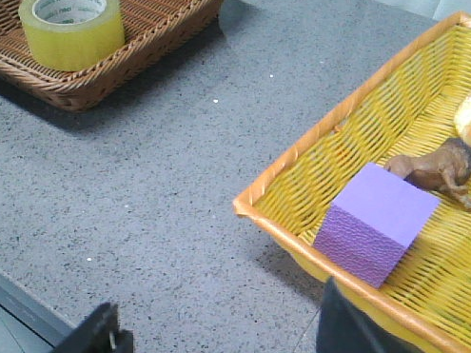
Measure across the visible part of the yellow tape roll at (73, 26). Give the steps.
True span ≈ 10.4 cm
Opposite edges: (26, 34), (121, 19)
Span in pixels = √((121 - 26)² + (34 - 19)²) = 96 px
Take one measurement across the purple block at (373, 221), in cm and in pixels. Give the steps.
True span ≈ 5.8 cm
Opposite edges: (337, 196), (409, 246)
Span in pixels = √((409 - 337)² + (246 - 196)²) = 88 px
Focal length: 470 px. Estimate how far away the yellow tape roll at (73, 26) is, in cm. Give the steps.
Distance from the camera = focal length · true span / span in pixels = 470 · 10.4 / 96 = 50.9 cm
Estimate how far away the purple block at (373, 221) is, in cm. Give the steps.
Distance from the camera = focal length · true span / span in pixels = 470 · 5.8 / 88 = 31.0 cm
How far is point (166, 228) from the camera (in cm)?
41.1
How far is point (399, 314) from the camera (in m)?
0.282
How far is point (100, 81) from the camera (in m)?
0.464
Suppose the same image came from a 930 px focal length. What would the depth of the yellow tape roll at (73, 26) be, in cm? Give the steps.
Distance from the camera = focal length · true span / span in pixels = 930 · 10.4 / 96 = 100.8 cm
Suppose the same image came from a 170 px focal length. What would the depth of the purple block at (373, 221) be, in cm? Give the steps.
Distance from the camera = focal length · true span / span in pixels = 170 · 5.8 / 88 = 11.2 cm
